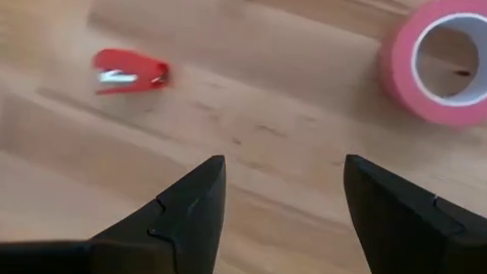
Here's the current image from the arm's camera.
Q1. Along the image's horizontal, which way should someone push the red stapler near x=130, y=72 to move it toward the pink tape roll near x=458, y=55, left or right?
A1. right

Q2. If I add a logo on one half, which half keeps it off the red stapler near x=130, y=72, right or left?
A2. right

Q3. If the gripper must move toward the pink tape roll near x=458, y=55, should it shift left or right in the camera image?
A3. right

